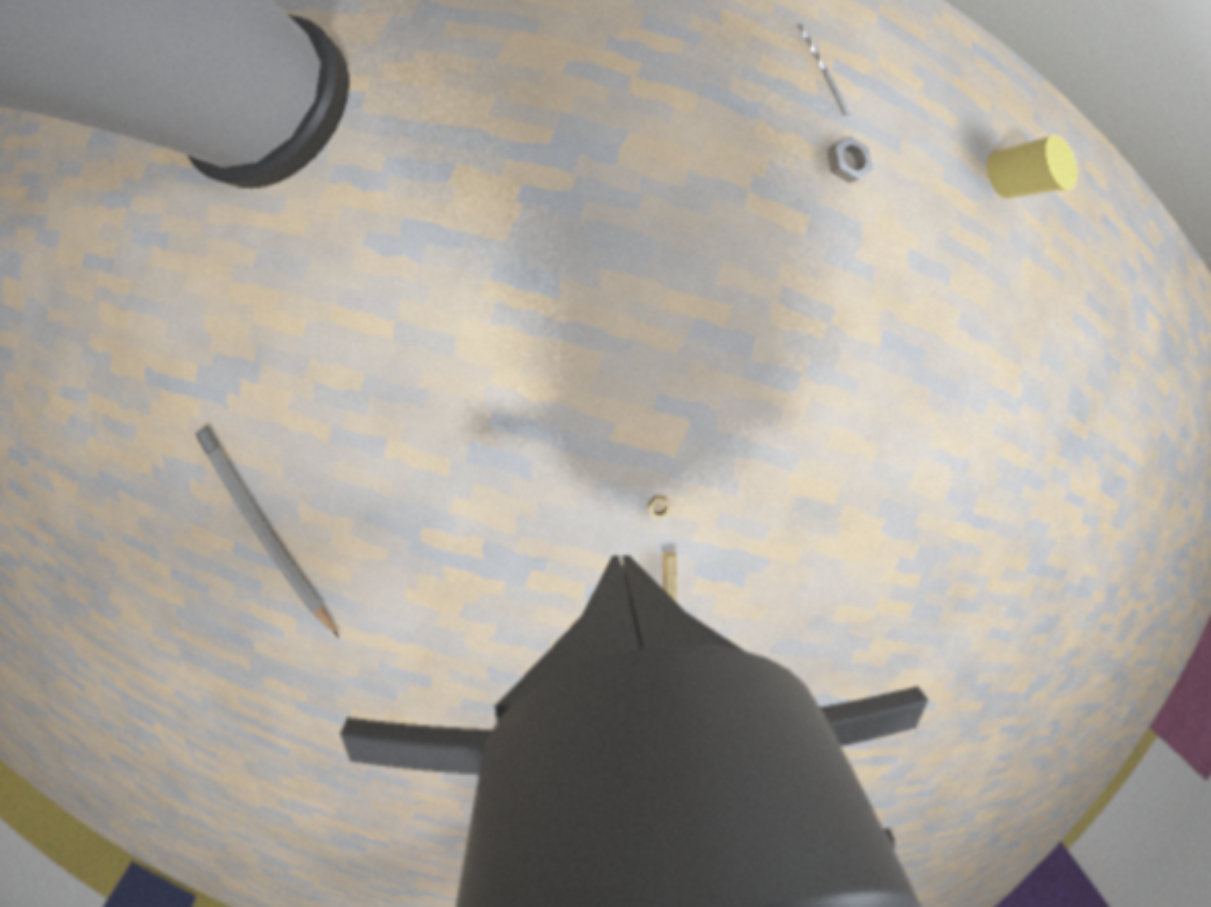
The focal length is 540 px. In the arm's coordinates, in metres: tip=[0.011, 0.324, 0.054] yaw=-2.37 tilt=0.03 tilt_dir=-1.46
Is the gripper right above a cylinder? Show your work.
Cylinder: at (1031, 168)
Where the gripper would land: (599, 479)
Offset right in the picture ~ 0.228 m
Offset up in the picture ~ 0.163 m
Picture right, in the arm's axes = (cos(yaw), sin(yaw)) = (cos(-2.37), sin(-2.37)) = (-0.717, -0.697)
Picture up, in the arm's axes = (-sin(yaw), cos(yaw)) = (0.697, -0.717)
Move = offset right * picture right + offset up * picture up = 0.228 * (-0.717, -0.697) + 0.163 * (0.697, -0.717) = (-0.050, -0.276) m
Goal = tip + move = (0.011, 0.324) + (-0.050, -0.276) = (-0.039, 0.048) m
Distance to move = sqrt((-0.050)**2 + (-0.276)**2) = 0.280 m
Lined up (within 0.02 m)? 0.280 >= 0.02, so no
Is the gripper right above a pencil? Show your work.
Pencil: at (261, 527)
Where the gripper would land: (599, 479)
Offset right in the picture ~ -0.174 m
Offset up in the picture ~ -0.022 m
Picture right, in the arm's axes = (cos(yaw), sin(yaw)) = (cos(-2.37), sin(-2.37)) = (-0.717, -0.697)
Picture up, in the arm's axes = (-sin(yaw), cos(yaw)) = (0.697, -0.717)
Move = offset right * picture right + offset up * picture up = -0.174 * (-0.717, -0.697) + (-0.022) * (0.697, -0.717) = (0.109, 0.137) m
Goal = tip + move = (0.011, 0.324) + (0.109, 0.137) = (0.120, 0.461) m
Distance to move = sqrt(0.109**2 + 0.137**2) = 0.175 m
Lined up (within 0.02 m)? 0.175 >= 0.02, so no
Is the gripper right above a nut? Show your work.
Nut: at (659, 500)
Where the gripper would land: (599, 479)
Offset right in the picture ~ 0.028 m
Offset up in the picture ~ -0.010 m
Picture right, in the arm's axes = (cos(yaw), sin(yaw)) = (cos(-2.37), sin(-2.37)) = (-0.717, -0.697)
Picture up, in the arm's axes = (-sin(yaw), cos(yaw)) = (0.697, -0.717)
Move = offset right * picture right + offset up * picture up = 0.028 * (-0.717, -0.697) + (-0.010) * (0.697, -0.717) = (-0.027, -0.012) m
Goal = tip + move = (0.011, 0.324) + (-0.027, -0.012) = (-0.016, 0.312) m
Distance to move = sqrt((-0.027)**2 + (-0.012)**2) = 0.030 m
Lined up (within 0.02 m)? 0.030 >= 0.02, so no
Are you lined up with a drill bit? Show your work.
Drill bit: at (826, 73)
Where the gripper would land: (599, 479)
Offset right in the picture ~ 0.118 m
Offset up in the picture ~ 0.200 m
Picture right, in the arm's axes = (cos(yaw), sin(yaw)) = (cos(-2.37), sin(-2.37)) = (-0.717, -0.697)
Picture up, in the arm's axes = (-sin(yaw), cos(yaw)) = (0.697, -0.717)
Move = offset right * picture right + offset up * picture up = 0.118 * (-0.717, -0.697) + 0.200 * (0.697, -0.717) = (0.055, -0.226) m
Goal = tip + move = (0.011, 0.324) + (0.055, -0.226) = (0.066, 0.098) m
Distance to move = sqrt(0.055**2 + (-0.226)**2) = 0.233 m
Lined up (within 0.02 m)? 0.233 >= 0.02, so no
